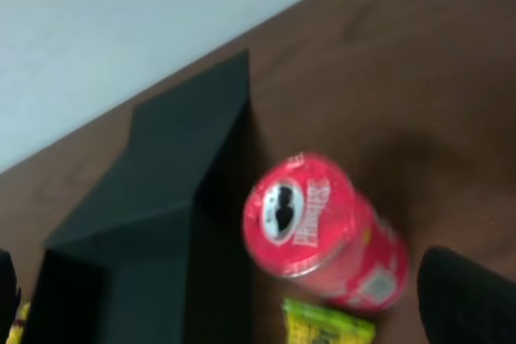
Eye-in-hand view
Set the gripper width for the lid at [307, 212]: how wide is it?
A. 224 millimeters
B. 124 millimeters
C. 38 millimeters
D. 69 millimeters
D

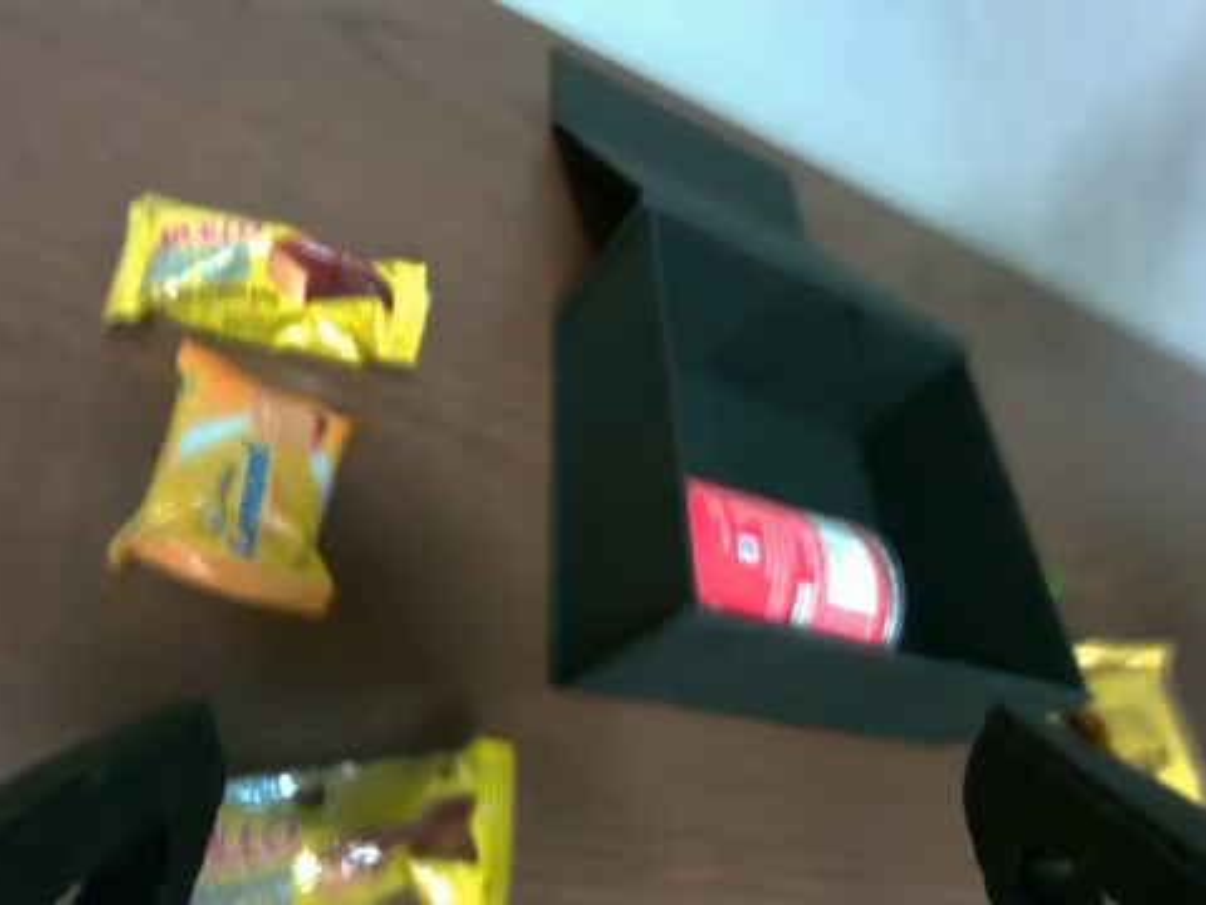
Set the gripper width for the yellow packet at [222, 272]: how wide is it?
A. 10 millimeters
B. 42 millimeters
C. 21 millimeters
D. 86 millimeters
B

